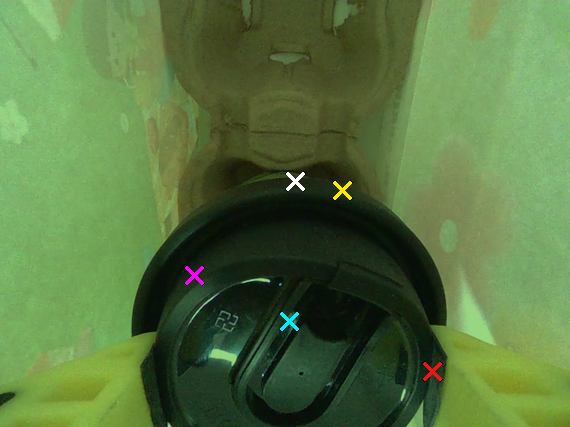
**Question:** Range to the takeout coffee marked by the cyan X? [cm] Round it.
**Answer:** approximately 8 centimeters

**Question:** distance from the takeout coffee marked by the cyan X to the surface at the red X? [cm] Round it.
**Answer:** approximately 4 centimeters

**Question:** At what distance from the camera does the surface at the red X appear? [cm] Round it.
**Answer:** approximately 8 centimeters

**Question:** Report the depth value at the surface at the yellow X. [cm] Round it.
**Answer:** approximately 9 centimeters

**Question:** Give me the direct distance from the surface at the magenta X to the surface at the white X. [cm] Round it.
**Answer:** approximately 4 centimeters

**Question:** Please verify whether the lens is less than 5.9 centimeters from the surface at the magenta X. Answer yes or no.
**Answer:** no

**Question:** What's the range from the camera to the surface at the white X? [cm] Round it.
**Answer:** approximately 9 centimeters

